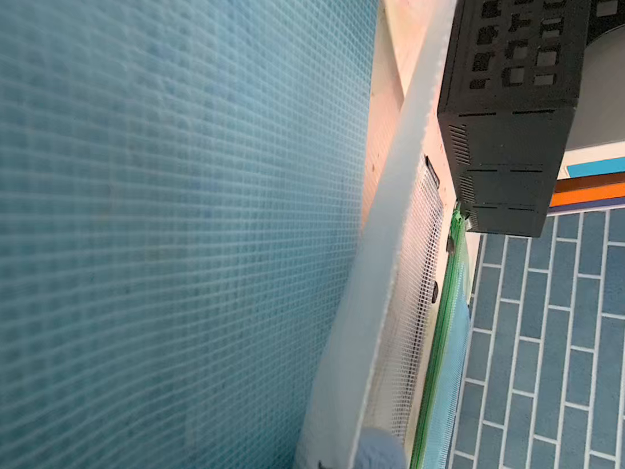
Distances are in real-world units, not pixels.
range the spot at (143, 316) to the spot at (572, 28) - 0.31 meters
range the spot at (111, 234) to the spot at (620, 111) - 0.37 meters
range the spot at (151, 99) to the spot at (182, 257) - 0.03 meters
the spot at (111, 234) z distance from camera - 0.07 meters
